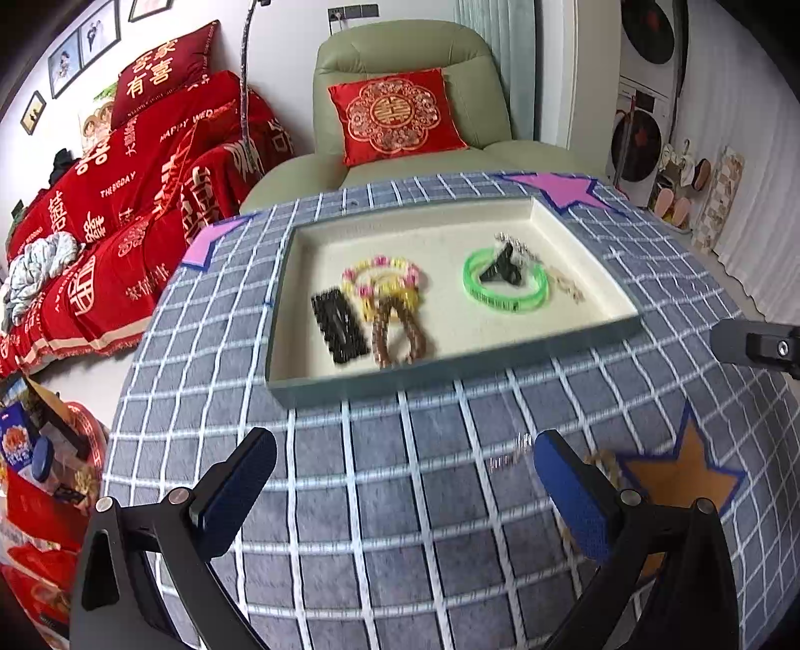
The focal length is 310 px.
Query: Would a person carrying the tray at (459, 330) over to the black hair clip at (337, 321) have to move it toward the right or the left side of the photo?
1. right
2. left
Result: 2.
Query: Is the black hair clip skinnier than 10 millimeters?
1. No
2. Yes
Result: 1.
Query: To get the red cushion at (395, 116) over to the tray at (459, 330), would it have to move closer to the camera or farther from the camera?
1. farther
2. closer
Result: 2.
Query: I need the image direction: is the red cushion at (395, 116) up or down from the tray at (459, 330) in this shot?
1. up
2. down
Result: 1.
